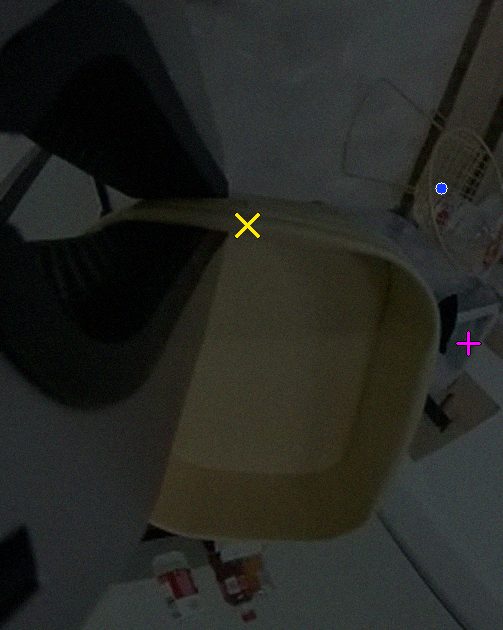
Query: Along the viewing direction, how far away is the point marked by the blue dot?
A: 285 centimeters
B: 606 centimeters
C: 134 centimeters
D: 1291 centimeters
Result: C
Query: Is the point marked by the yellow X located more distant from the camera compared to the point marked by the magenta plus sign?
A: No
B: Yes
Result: A
